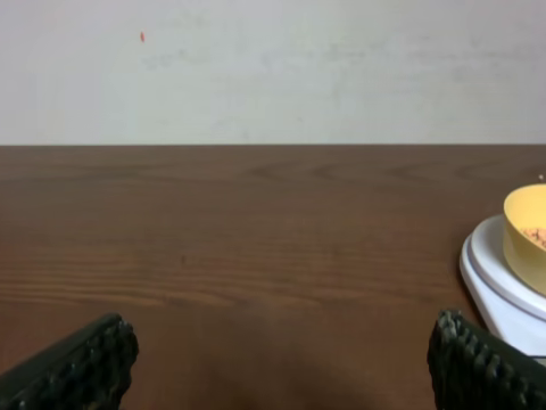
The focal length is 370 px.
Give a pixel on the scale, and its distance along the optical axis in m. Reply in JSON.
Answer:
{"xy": [494, 287], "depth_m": 0.289}

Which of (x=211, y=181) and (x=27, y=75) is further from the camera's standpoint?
(x=27, y=75)

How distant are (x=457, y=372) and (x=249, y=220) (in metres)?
0.352

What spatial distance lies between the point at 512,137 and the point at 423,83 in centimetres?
18.8

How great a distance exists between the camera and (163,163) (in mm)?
564

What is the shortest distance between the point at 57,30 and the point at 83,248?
353 millimetres

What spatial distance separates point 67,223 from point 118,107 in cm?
24.4

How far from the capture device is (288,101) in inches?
23.02

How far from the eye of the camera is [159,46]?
54.8cm

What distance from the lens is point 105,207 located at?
1.504 feet

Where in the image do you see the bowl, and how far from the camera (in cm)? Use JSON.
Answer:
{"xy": [538, 248], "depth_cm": 25.0}

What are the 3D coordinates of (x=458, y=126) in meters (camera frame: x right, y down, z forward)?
(0.307, -0.128, 0.596)

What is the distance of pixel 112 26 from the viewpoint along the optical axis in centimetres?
53.7

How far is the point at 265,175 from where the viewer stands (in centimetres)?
52.3

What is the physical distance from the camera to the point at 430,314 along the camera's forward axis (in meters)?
0.306

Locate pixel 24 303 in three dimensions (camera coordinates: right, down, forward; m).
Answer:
(-0.216, 0.086, 0.327)

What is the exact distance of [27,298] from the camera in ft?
1.086

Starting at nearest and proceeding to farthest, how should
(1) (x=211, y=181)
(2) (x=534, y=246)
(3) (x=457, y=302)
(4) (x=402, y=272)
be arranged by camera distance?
(2) (x=534, y=246) → (3) (x=457, y=302) → (4) (x=402, y=272) → (1) (x=211, y=181)

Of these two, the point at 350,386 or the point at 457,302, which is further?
the point at 457,302
